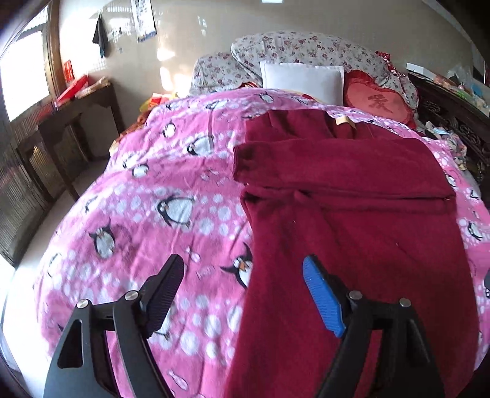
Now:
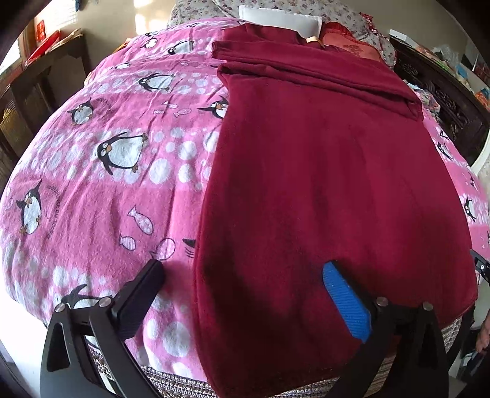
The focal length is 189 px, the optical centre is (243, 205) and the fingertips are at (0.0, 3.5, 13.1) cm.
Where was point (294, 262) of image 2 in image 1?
out of view
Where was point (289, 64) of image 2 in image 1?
[319, 183]
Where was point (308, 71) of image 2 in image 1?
[340, 191]
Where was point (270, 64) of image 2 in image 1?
[298, 187]
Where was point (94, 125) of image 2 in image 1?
[119, 267]
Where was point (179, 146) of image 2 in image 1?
[205, 320]
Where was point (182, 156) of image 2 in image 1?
[208, 333]
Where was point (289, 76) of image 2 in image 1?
[319, 201]
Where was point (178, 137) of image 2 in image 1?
[203, 308]
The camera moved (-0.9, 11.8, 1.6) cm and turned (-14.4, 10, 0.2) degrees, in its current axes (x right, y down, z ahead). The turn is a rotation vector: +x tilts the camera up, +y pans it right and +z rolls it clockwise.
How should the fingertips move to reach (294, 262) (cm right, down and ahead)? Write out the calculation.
Match in image 1: out of view, so can't triangulate
Depth ≈ 10.4 cm
Right of the camera ≈ 3.0 cm
Down from the camera ≈ 3.3 cm
From the fingertips = (right, down, depth) − fingertips = (3.0, 3.3, 10.4) − (0.0, 3.5, 13.1) = (3.0, -0.2, -2.7) cm
Would closing now pinch that exact spot? maybe
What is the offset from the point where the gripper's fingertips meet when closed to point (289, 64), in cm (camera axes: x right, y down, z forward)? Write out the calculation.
Match in image 1: (319, 183)
Lens distortion: too large to triangulate
Depth ≈ 21.2 cm
Right of the camera ≈ 6.7 cm
Down from the camera ≈ -20.6 cm
From the fingertips = (right, down, depth) − fingertips = (6.7, -20.6, 21.2) − (0.0, 3.5, 13.1) = (6.7, -24.1, 8.1) cm
Would closing now pinch that exact spot? no
